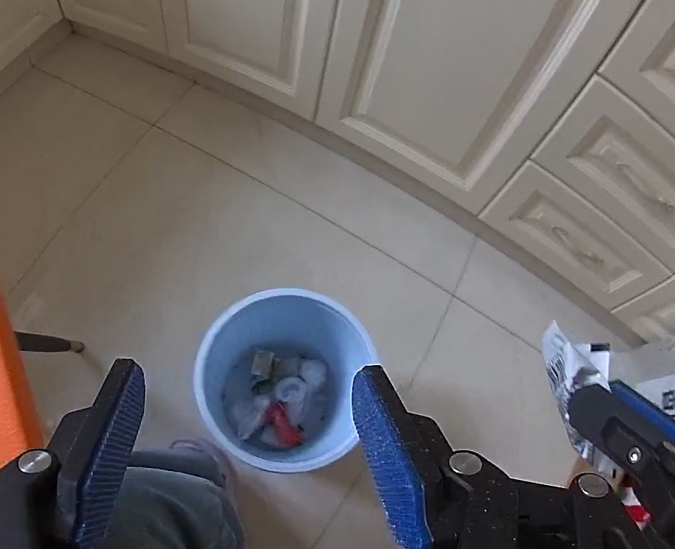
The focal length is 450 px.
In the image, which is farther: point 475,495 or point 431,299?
point 431,299

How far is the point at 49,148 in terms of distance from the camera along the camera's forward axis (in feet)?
2.909

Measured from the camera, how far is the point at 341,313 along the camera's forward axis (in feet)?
2.038

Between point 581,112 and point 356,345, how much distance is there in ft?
1.636

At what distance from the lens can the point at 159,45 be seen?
932 millimetres

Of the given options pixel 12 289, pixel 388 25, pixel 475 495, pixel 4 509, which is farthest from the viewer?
pixel 12 289

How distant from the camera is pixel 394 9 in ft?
2.037

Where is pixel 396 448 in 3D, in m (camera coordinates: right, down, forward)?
(0.014, 0.036, 0.091)

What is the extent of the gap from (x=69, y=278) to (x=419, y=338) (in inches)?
28.39

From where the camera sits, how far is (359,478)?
79.2 centimetres

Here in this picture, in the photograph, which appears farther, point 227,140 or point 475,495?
point 227,140

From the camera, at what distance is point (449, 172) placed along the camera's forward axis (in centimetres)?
88.8

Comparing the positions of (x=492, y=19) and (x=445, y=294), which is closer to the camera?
(x=492, y=19)

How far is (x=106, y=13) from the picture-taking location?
0.887 m

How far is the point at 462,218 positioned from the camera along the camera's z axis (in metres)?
1.004

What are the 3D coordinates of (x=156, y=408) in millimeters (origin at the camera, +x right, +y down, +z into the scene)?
(-322, 249, 759)

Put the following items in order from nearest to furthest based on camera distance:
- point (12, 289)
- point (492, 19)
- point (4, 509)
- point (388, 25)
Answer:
point (4, 509) → point (492, 19) → point (388, 25) → point (12, 289)

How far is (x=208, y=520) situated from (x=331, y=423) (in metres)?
0.423

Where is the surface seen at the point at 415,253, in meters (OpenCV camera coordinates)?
(0.171, -0.044, 0.978)

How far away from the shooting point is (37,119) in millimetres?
906

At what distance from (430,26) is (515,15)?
14.3 centimetres

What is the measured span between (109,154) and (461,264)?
2.726 feet

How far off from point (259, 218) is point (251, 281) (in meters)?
0.141
